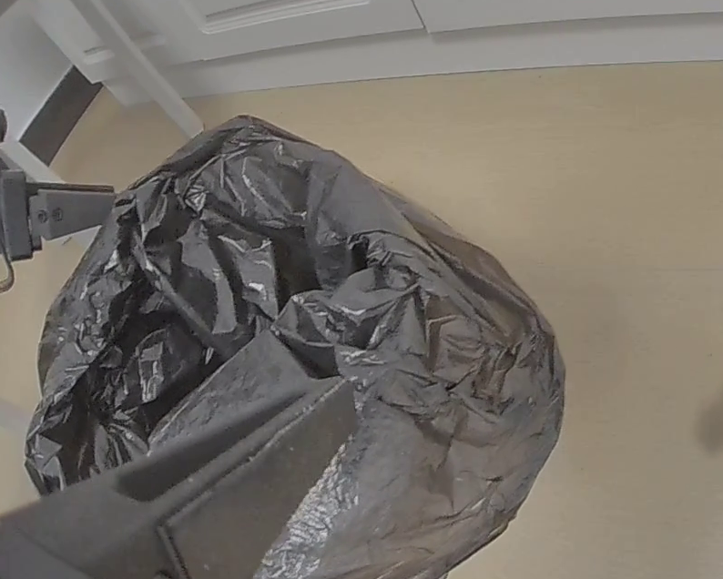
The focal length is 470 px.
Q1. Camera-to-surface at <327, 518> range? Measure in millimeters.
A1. About 155 mm.

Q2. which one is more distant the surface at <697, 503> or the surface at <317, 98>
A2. The surface at <317, 98>.

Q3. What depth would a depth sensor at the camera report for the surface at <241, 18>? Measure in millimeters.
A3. About 598 mm.

